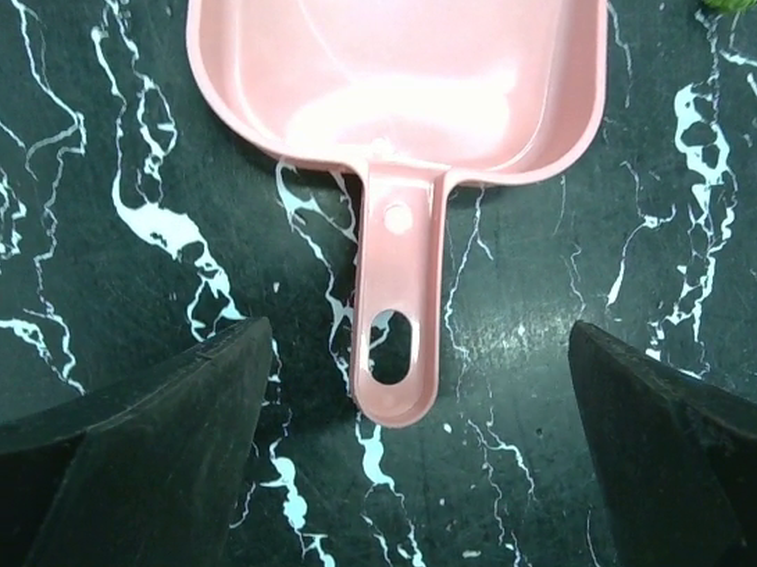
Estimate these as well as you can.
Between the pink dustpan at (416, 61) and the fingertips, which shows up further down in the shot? the fingertips
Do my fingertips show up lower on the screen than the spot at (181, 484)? no
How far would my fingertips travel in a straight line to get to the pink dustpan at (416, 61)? 11.0 centimeters
